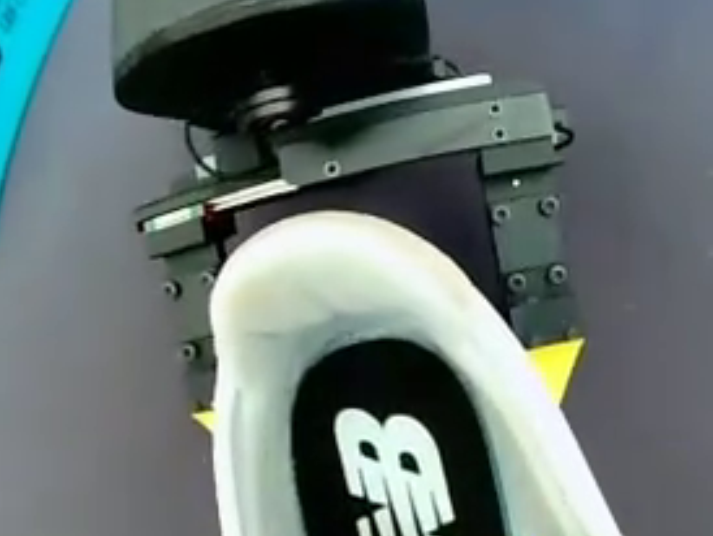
**Question:** Which of the insole at (389, 469) and the spot at pixel (97, 74) is at the front, depth-wise?
(A) the spot at pixel (97, 74) (B) the insole at (389, 469)
**Answer:** B

**Question:** How do the spot at pixel (675, 14) and the spot at pixel (209, 474) compare, which is closer to the camera?
(A) the spot at pixel (675, 14) (B) the spot at pixel (209, 474)
**Answer:** B

**Question:** Give me the range from the camera to the spot at pixel (66, 305).
(A) 2.8 in (B) 10.0 in (C) 5.3 in (D) 1.5 in
**Answer:** B

